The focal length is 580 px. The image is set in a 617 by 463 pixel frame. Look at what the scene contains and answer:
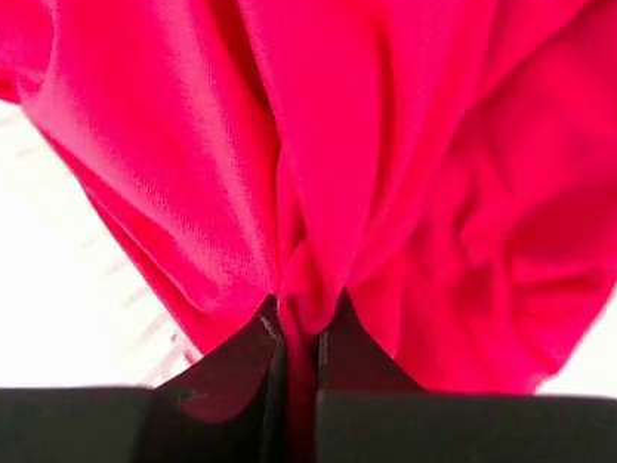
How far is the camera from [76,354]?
293mm

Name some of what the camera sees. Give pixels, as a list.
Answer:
- red t-shirt [443,82]

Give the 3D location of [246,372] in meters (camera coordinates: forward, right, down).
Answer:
(0.086, -0.009, 0.020)

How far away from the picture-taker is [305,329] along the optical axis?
0.106 meters

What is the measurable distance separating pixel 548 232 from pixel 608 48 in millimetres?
64

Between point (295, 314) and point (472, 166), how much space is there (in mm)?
107

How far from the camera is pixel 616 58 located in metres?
0.181

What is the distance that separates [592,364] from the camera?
0.786 feet

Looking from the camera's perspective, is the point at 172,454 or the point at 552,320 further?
the point at 552,320

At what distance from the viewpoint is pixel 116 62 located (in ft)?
0.535

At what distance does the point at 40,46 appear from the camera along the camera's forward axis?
177 mm

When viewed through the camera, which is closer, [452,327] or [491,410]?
[491,410]

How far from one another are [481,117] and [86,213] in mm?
176

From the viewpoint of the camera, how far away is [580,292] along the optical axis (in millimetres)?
209

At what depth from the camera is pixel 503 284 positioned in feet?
0.670

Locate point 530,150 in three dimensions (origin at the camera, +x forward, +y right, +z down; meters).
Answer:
(0.192, 0.075, -0.027)

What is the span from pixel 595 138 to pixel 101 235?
0.207 m

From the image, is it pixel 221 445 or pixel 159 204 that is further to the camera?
pixel 159 204
